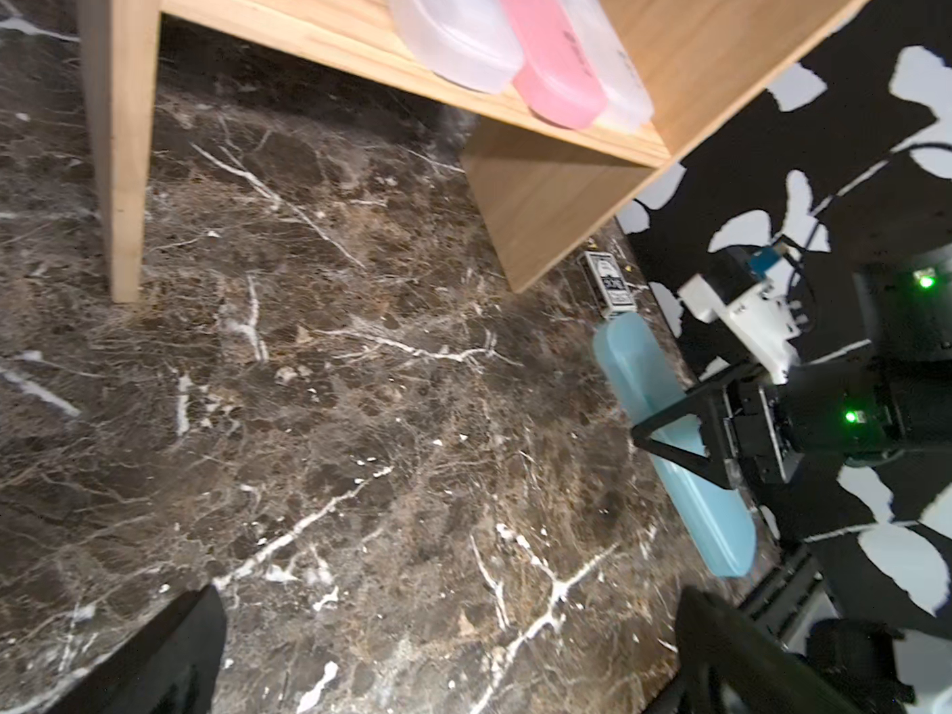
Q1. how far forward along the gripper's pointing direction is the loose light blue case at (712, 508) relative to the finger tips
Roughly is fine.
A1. Roughly 20 cm.

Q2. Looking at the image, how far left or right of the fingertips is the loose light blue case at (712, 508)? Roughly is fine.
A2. 19 cm to the right.

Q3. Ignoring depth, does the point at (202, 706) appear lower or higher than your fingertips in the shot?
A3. Lower.

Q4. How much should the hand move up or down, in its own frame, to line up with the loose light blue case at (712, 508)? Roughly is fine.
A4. 17 cm down.

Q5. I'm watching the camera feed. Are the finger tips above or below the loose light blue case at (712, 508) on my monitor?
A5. Below.

